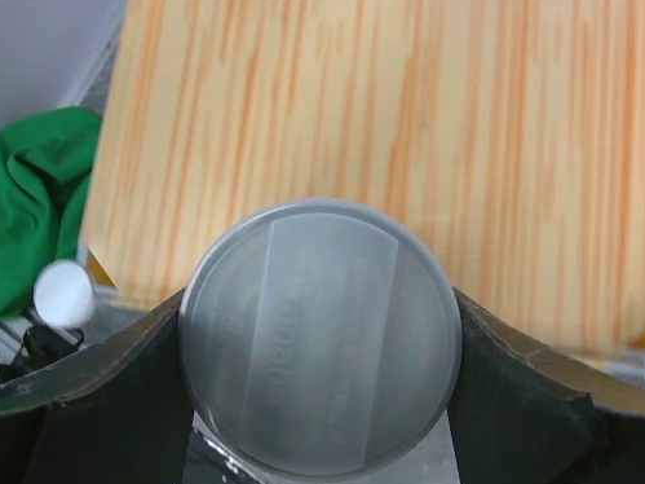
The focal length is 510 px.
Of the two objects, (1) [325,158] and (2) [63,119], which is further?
(2) [63,119]

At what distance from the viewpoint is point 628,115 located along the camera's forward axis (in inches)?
9.45

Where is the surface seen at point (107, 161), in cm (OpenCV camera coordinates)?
(-12.0, -4.5, 28.3)

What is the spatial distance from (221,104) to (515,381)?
0.24 m

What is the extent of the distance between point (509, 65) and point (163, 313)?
21.8 centimetres

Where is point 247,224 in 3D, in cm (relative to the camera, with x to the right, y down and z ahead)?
(-1.8, -0.4, 12.0)

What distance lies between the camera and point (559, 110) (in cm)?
24.7

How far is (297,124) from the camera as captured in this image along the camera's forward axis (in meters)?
0.27

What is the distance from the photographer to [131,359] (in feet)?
0.30

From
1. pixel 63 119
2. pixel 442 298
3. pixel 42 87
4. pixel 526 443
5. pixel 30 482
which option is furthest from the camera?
pixel 42 87

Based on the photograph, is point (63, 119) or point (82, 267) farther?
point (63, 119)

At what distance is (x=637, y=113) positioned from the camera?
9.42 inches

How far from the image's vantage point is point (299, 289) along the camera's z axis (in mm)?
115

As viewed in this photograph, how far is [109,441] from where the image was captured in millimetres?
79

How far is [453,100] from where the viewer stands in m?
0.26

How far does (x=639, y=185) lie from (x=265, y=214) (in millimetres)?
200

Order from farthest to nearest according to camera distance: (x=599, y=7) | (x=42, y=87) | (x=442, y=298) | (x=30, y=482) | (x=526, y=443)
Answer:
(x=42, y=87)
(x=599, y=7)
(x=442, y=298)
(x=526, y=443)
(x=30, y=482)

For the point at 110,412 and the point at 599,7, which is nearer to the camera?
the point at 110,412

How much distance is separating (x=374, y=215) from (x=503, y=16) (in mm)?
199

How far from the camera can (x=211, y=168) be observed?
0.27 metres

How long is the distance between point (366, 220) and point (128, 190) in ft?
0.66

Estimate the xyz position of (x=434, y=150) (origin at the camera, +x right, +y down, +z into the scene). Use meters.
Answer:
(0.057, -0.046, 0.256)

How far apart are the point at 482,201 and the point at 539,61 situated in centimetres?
7.7
